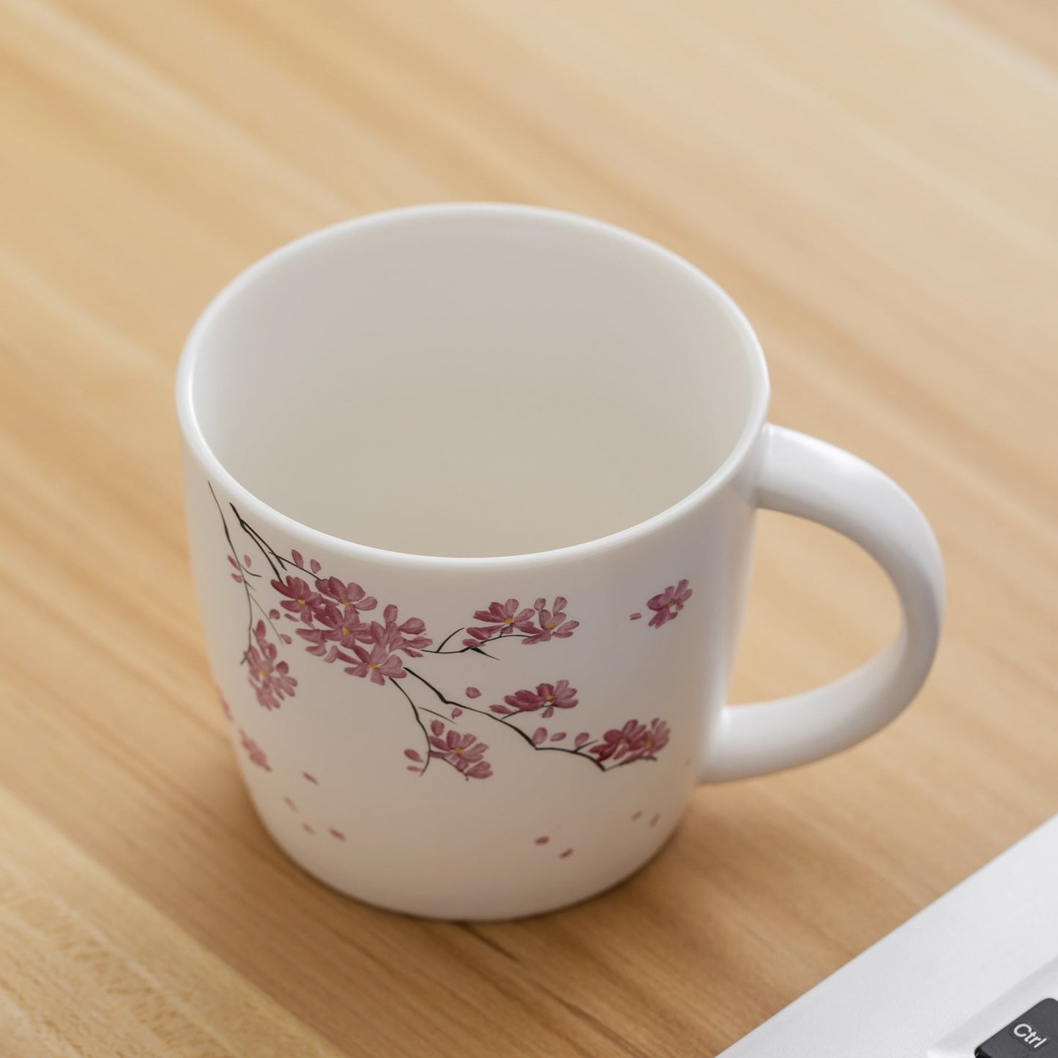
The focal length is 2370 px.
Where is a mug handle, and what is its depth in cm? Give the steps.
Pixel: (882, 675)
Opposite edges: (806, 761), (870, 466)
Size in the image = √((870 − 806)² + (761 − 466)²) = 302 px
Real size ≈ 4.6 cm
Depth = focal length × real size / size in the image = 2370 × 4.6 / 302 = 36.1 cm
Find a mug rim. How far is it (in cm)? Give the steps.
Pixel: (468, 562)
Opposite edges: (176, 392), (768, 389)
Size in the image = √((768 − 176)² + (392 − 389)²) = 592 px
Real size ≈ 8.7 cm
Depth = focal length × real size / size in the image = 2370 × 8.7 / 592 = 34.8 cm
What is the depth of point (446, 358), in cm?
40.2
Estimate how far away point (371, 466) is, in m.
0.408
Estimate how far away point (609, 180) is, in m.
0.509
